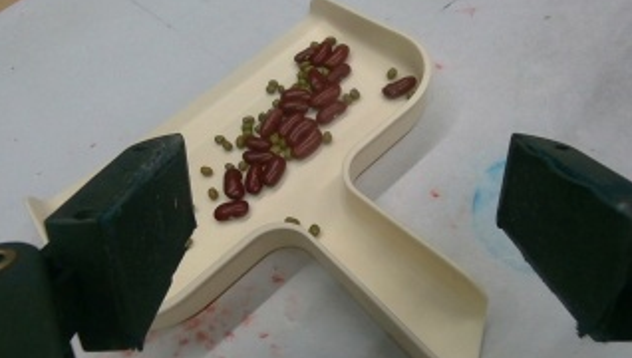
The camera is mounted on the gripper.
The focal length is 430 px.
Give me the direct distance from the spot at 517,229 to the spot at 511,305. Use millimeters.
The distance is about 57 millimeters.

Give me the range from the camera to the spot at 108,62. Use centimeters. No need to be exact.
Roughly 27 centimeters.

